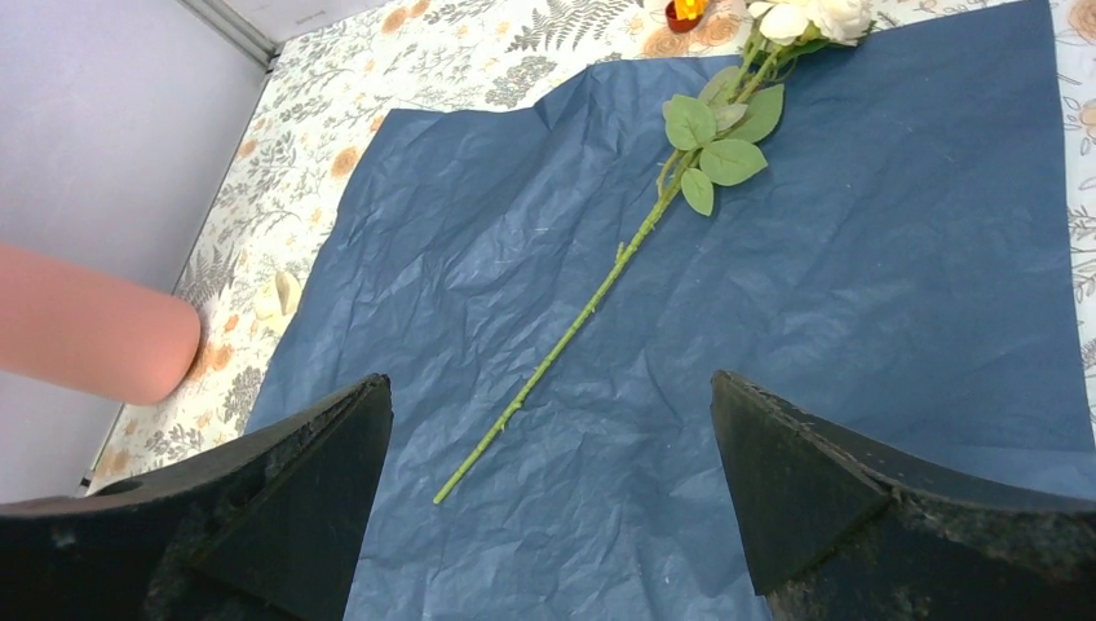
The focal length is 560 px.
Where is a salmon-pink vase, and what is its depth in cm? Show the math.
Pixel: (101, 335)
Edge pixels: (73, 389), (105, 274)
Size in pixels = sqrt((105 - 73)^2 + (389 - 274)^2) = 119 px
True size ≈ 11.5 cm
Distance = focal length * true size / size in pixels = 560 * 11.5 / 119 = 54.1 cm
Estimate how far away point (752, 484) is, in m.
0.119
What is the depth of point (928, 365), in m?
0.271
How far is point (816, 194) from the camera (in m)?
0.332
